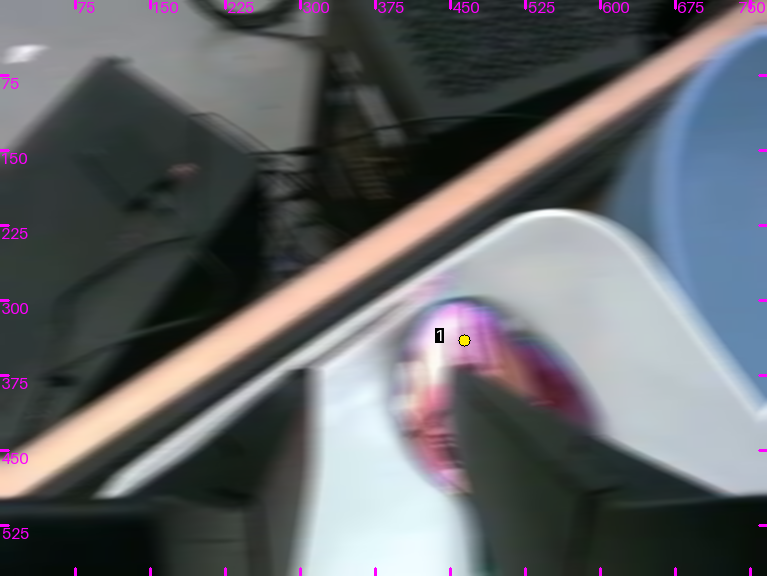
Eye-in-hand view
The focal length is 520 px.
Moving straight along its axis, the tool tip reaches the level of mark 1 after 43 millimeters.
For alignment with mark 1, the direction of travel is right.
